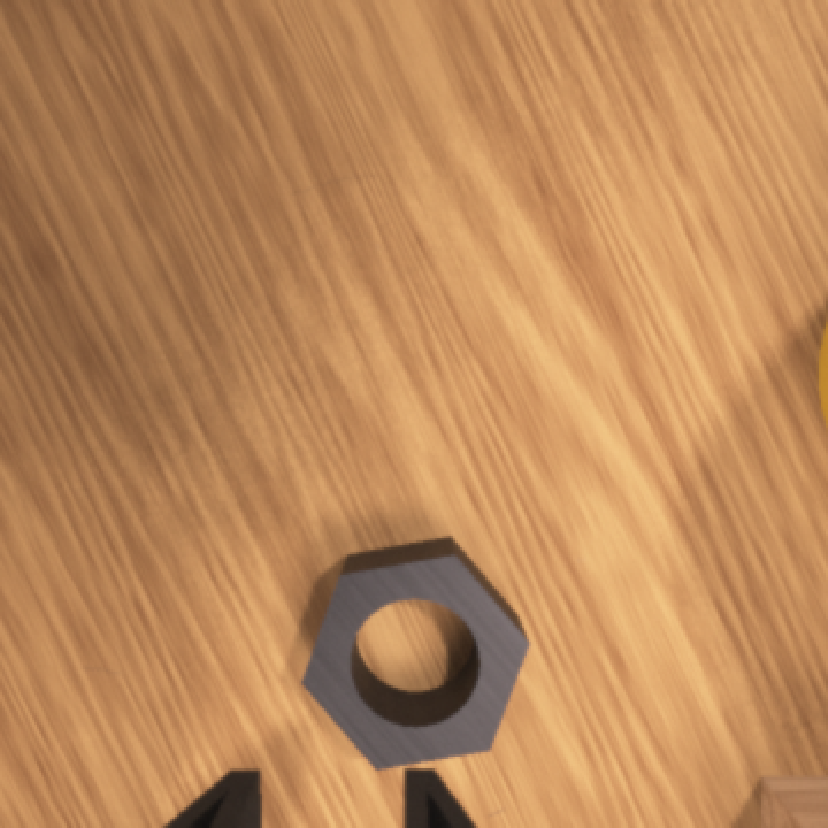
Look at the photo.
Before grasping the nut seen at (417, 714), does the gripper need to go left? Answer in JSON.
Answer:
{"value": false}
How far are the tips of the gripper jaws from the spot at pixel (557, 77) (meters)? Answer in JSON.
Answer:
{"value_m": 0.145}
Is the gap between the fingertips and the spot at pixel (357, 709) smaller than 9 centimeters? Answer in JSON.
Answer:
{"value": true}
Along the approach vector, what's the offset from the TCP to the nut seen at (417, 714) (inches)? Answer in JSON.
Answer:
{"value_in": 2.5}
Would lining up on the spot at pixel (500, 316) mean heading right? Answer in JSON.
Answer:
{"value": true}
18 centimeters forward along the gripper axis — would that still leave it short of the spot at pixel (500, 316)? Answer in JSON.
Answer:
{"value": false}
